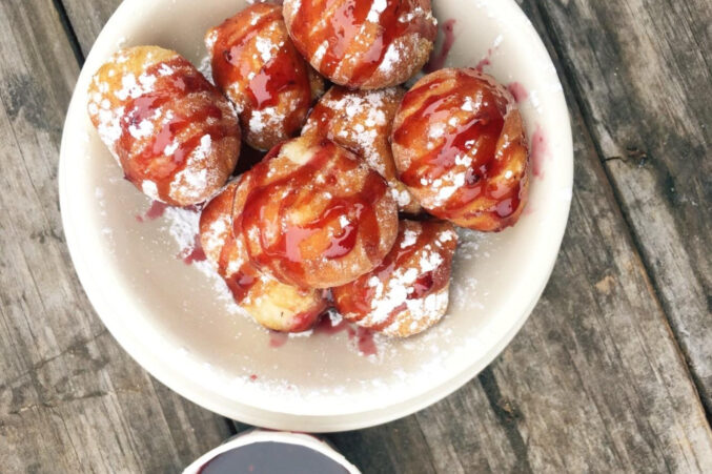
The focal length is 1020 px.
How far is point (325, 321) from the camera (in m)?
0.359
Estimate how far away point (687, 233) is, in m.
0.409
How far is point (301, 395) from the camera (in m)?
0.337
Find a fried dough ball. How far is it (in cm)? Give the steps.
Position in the image: (463, 148)
Opposite edges: (431, 75), (496, 230)
Size in pixels = √((496 - 431)² + (230 - 75)²) = 168 px
Physical size ≈ 5.2 cm
Distance from the camera = focal length · physical size / size in pixels = 1020 · 5.2 / 168 = 31.6 cm
